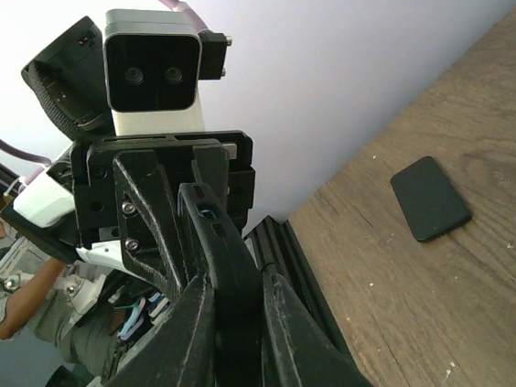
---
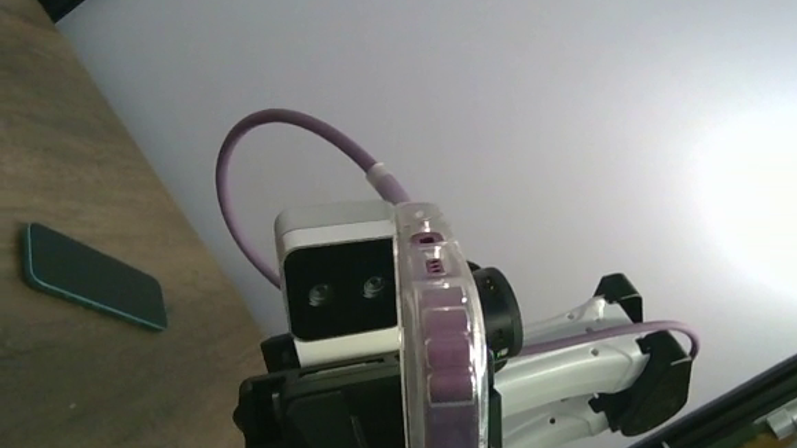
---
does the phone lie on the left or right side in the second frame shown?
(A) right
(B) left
(B) left
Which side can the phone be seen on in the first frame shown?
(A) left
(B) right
(B) right
